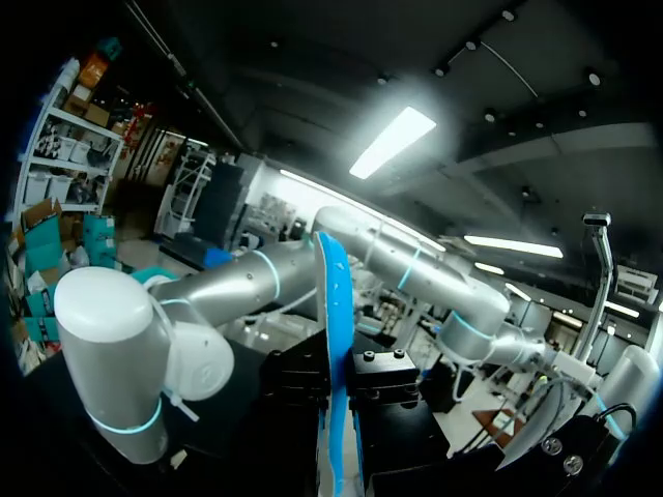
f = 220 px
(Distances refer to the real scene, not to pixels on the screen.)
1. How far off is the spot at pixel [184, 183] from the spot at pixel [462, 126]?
Around 4.44 m.
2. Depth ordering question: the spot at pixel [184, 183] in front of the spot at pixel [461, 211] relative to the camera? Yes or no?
Yes
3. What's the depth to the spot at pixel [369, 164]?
It's roughly 2.65 m from the lens.
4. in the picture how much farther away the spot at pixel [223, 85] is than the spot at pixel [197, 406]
My estimate is 2.10 m.
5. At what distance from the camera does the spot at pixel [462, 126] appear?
Estimated at 1.91 m.
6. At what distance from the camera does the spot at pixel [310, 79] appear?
The spot at pixel [310, 79] sits about 2.23 m away.
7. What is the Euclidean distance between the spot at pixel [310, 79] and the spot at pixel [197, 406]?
About 3.31 m, straight-line.
